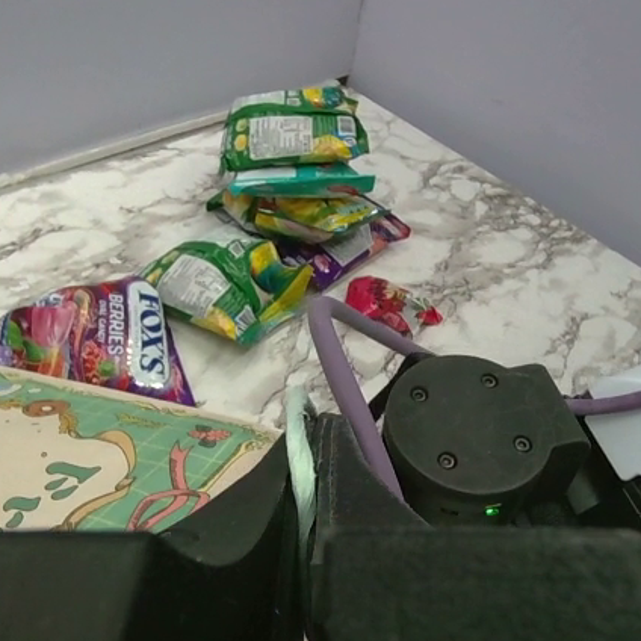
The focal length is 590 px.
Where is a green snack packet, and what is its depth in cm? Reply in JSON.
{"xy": [295, 126], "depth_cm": 56.2}
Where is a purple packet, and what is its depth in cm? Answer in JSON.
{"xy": [331, 259], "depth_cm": 59.9}
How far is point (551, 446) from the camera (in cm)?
19.5
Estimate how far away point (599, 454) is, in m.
0.253
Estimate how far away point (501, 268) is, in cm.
68.4
